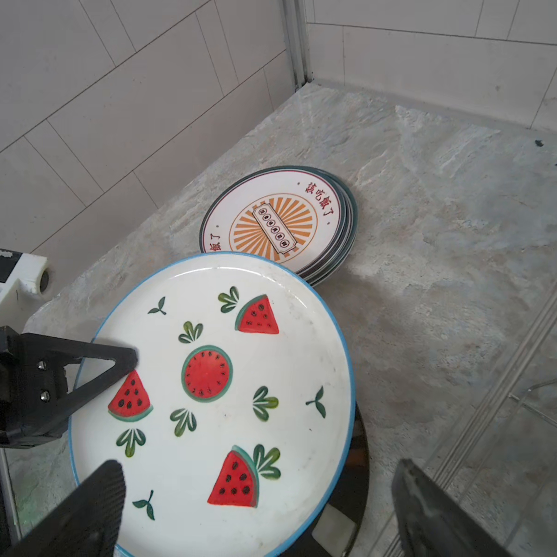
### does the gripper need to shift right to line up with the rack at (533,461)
yep

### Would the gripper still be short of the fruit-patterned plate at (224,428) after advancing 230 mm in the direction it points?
nope

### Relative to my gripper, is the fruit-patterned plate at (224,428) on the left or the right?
left

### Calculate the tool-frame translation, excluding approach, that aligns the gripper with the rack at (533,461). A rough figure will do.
Aligning the claw with the rack at (533,461) in the tool frame takes 216 mm to the right and 118 mm down.

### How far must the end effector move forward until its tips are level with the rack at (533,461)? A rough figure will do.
Close to 94 mm.

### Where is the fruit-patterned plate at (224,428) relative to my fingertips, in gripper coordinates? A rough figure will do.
Move the gripper 15 mm to the left, 86 mm down and 97 mm forward.

